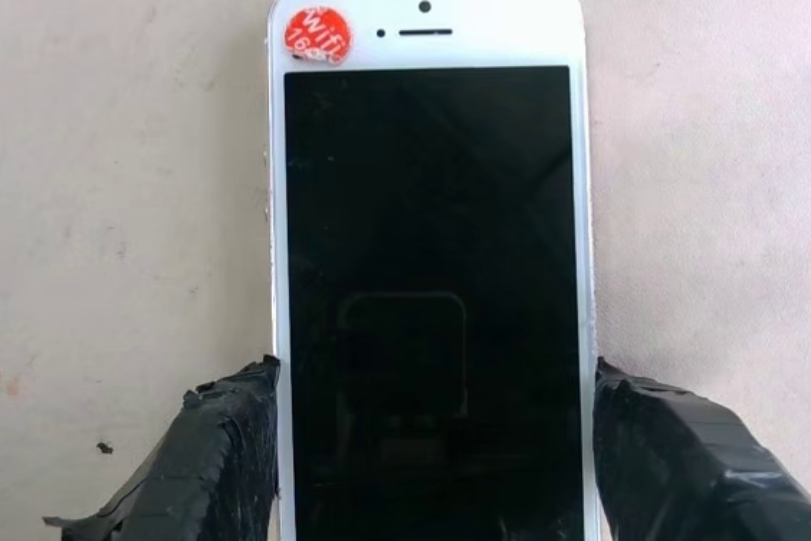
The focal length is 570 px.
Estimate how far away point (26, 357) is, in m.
0.108
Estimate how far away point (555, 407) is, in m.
0.095
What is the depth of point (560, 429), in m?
0.095
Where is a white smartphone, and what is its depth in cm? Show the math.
Position in the image: (432, 186)
Endpoints: (273, 334), (592, 324)
Size in pixels = sqrt((592 - 273)**2 + (334 - 324)**2) = 319 px
Physical size ~ 5.4 cm
Distance = focal length * physical size / size in pixels = 570 * 5.4 / 319 = 9.6 cm
